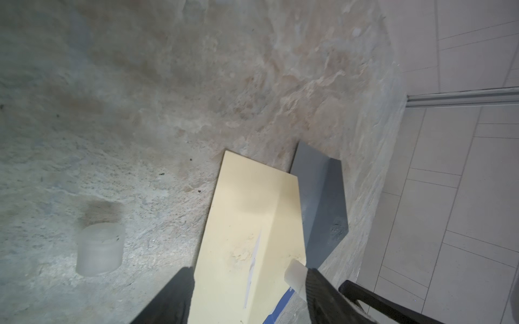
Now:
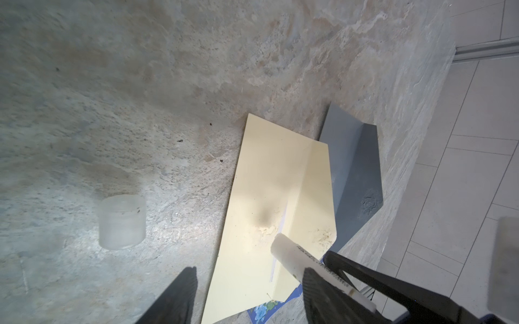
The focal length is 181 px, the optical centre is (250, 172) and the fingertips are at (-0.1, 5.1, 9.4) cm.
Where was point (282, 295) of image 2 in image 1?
[256, 322]
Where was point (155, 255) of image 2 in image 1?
[129, 282]
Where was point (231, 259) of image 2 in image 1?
[205, 286]
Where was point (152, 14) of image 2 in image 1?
[145, 73]
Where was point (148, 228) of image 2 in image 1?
[125, 254]
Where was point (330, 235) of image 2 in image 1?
[300, 260]
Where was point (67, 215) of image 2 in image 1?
[46, 242]
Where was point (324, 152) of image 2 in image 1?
[294, 183]
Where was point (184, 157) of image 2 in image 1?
[164, 188]
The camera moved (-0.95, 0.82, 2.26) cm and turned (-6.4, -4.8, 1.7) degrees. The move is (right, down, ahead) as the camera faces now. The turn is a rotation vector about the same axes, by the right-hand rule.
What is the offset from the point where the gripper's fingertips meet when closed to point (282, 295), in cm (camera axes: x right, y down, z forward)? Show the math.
Same point in image 1: (256, 322)
Lens distortion: small
With the camera's turn undone = (256, 322) rotated by (6.4, 4.8, -1.7) degrees = (274, 291)
Shift in x = 274 - 282 = -8 px, too small to triangulate
Depth by eye ≈ 26.2 cm
Right of the camera ≈ 4.6 cm
Down from the camera ≈ 16.6 cm
From the fingertips = (right, down, depth) - fingertips = (4.6, 16.6, 26.2) - (-0.1, 5.1, 9.4) = (4.7, 11.5, 16.8) cm
Is that point where the fingertips would close? no
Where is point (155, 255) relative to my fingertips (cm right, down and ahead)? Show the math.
Same point in image 1: (129, 282)
Lens distortion: small
With the camera's turn undone = (129, 282) rotated by (6.4, 4.8, -1.7) degrees = (158, 254)
Shift in x = 158 - 155 = 3 px, too small to triangulate
Depth by eye ≈ 15.1 cm
Right of the camera ≈ -7.9 cm
Down from the camera ≈ 6.5 cm
From the fingertips = (right, down, depth) - fingertips = (-7.9, 6.5, 15.1) - (-0.1, 5.1, 9.4) = (-7.8, 1.4, 5.7) cm
Is that point where the fingertips would close? no
